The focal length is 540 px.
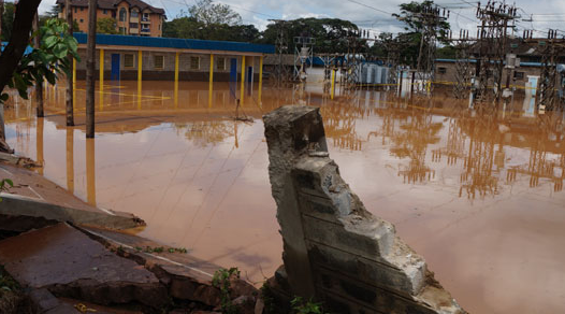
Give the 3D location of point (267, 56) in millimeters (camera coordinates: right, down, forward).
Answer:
(-1650, -11354, 60938)

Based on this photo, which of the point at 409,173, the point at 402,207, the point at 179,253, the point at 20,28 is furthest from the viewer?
the point at 409,173

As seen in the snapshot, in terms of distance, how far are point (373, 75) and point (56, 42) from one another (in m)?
56.9

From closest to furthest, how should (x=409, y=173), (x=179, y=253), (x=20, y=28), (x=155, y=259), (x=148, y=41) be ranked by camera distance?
(x=20, y=28) → (x=155, y=259) → (x=179, y=253) → (x=409, y=173) → (x=148, y=41)

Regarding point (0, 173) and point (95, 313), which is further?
point (0, 173)

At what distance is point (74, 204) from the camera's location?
858 centimetres

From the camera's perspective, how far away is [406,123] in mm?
26744

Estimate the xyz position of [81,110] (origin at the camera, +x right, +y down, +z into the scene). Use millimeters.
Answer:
(-9345, -2169, 24733)

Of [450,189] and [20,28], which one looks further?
[450,189]

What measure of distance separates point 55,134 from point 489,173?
1388 cm

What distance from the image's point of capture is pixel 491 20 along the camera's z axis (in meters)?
36.3

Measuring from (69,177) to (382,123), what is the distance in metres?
16.9

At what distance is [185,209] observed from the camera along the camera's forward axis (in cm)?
1075

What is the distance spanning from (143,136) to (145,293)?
553 inches

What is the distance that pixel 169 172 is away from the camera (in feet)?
44.7

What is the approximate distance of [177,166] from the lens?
47.3 ft

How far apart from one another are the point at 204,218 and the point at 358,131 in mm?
13754

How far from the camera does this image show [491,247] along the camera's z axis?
31.4ft

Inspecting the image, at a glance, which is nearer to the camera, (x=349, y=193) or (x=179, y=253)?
(x=349, y=193)

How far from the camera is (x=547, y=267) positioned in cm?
878

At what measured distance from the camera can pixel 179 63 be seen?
47.9 meters

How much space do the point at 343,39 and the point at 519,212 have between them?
1881 inches

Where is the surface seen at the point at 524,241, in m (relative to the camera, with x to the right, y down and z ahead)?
(4.43, 1.54, 10.02)
